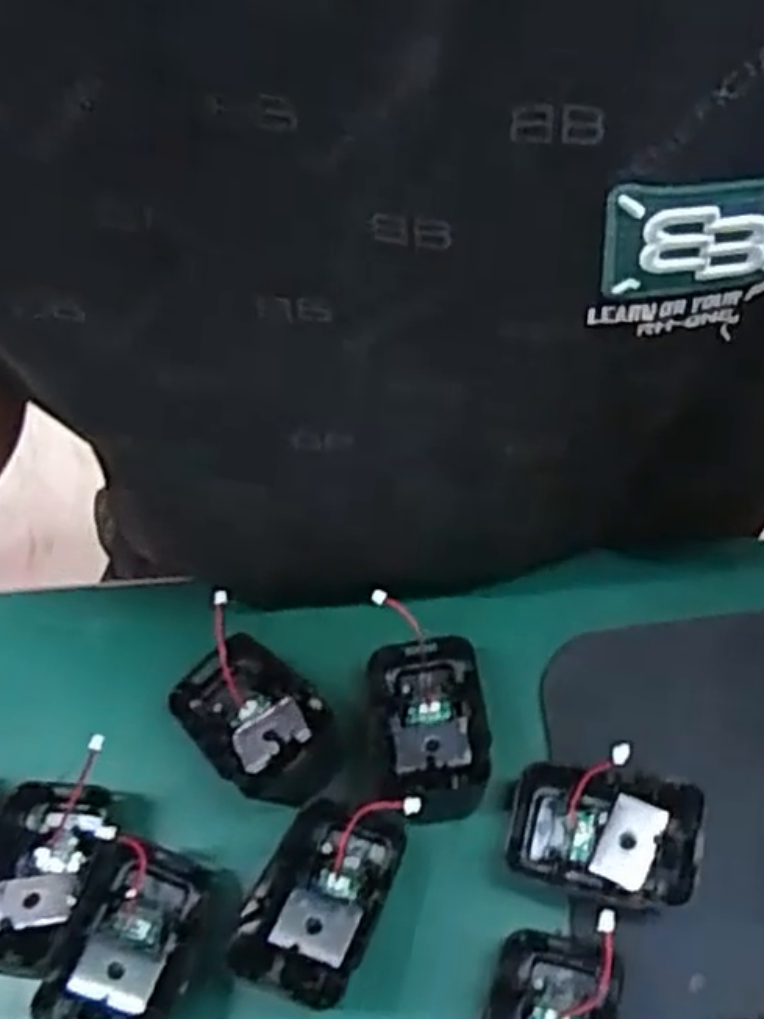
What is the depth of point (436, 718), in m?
0.378
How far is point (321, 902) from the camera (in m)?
0.348
